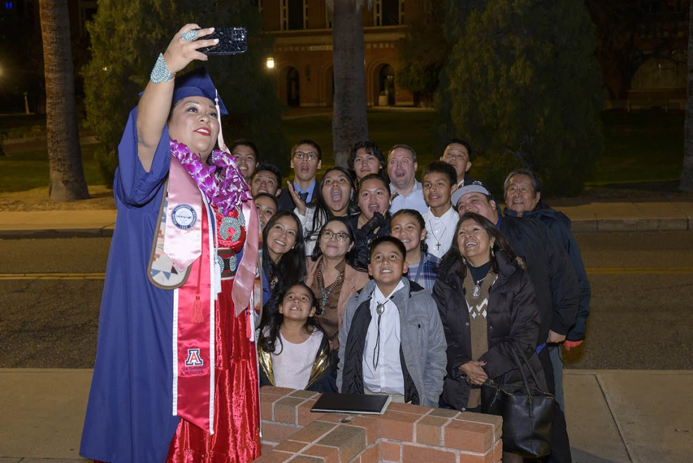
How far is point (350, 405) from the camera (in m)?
3.621
